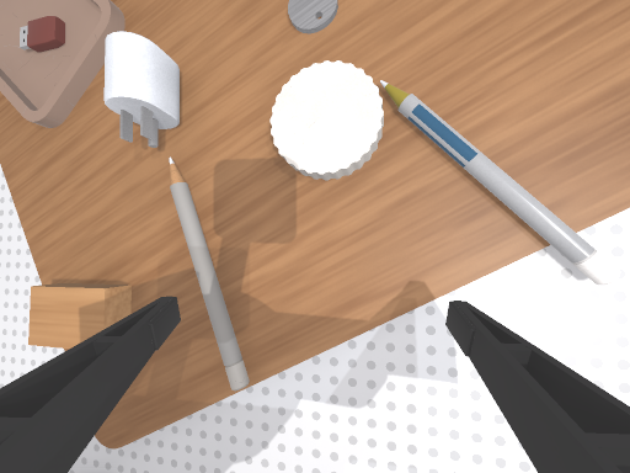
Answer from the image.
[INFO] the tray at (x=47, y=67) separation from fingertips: 247 mm
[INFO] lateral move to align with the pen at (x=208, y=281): left: 56 mm
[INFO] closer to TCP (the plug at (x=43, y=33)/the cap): the cap
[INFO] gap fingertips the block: 144 mm
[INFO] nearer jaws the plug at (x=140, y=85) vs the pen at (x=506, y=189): the pen
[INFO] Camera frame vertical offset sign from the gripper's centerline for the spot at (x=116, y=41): up
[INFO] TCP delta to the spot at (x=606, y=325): right: 123 mm, then down: 12 mm, then forward: 11 mm
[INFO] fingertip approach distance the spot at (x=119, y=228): 72 mm
